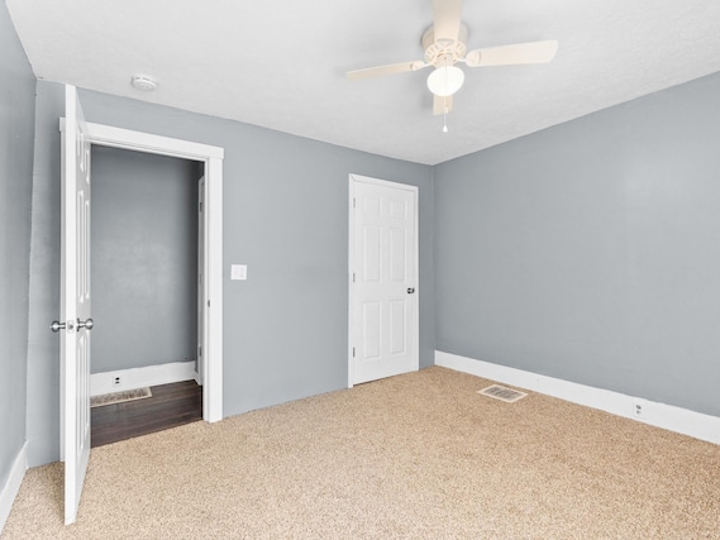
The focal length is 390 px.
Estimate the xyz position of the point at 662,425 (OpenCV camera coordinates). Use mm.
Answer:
(2154, 1108, 2746)

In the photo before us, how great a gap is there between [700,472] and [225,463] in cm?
274

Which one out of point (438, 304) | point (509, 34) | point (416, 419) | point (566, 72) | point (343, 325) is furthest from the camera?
point (438, 304)

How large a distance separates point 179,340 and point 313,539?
3.08 metres

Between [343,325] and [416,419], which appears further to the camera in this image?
[343,325]

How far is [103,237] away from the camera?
3824mm

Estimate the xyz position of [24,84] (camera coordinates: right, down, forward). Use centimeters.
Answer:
(-185, -103, 219)

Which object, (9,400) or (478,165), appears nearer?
(9,400)

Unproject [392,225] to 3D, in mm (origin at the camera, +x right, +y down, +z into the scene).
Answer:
(357, -476, 4205)

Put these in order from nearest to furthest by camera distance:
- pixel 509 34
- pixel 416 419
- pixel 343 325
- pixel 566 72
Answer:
pixel 509 34, pixel 566 72, pixel 416 419, pixel 343 325

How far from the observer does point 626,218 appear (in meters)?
2.94

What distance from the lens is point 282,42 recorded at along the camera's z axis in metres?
2.11

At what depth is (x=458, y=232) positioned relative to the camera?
4297mm

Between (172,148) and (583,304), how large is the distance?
3.46 metres

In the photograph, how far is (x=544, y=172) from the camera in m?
3.48

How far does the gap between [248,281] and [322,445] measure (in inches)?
55.9

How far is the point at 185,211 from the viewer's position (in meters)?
4.22

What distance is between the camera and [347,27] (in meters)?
1.98

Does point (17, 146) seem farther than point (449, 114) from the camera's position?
No

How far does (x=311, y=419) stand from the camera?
9.99ft

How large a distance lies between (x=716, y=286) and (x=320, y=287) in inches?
115

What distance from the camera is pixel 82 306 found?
7.21ft

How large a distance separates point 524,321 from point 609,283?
2.71 feet
